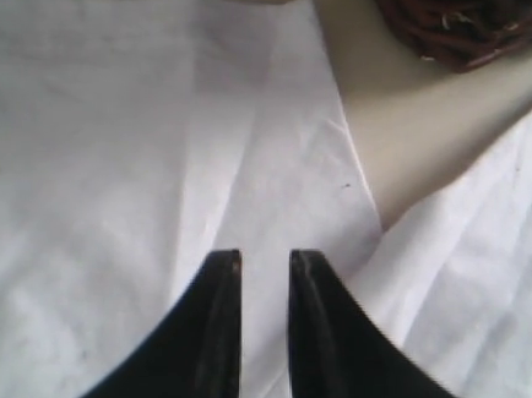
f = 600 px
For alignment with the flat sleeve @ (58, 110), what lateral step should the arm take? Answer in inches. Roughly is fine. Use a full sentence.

The lateral shift required before the jaws line up with the flat sleeve @ (58, 110) is 3 in to the left.

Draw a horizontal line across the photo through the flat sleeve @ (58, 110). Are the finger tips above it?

No.

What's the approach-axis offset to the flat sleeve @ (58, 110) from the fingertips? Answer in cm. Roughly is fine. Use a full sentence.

The fingertips would draw even with the flat sleeve @ (58, 110) after a forward move of 8 cm.

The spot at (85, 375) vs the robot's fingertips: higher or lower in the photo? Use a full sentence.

In the photo, the spot at (85, 375) appears lower than the robot's fingertips.

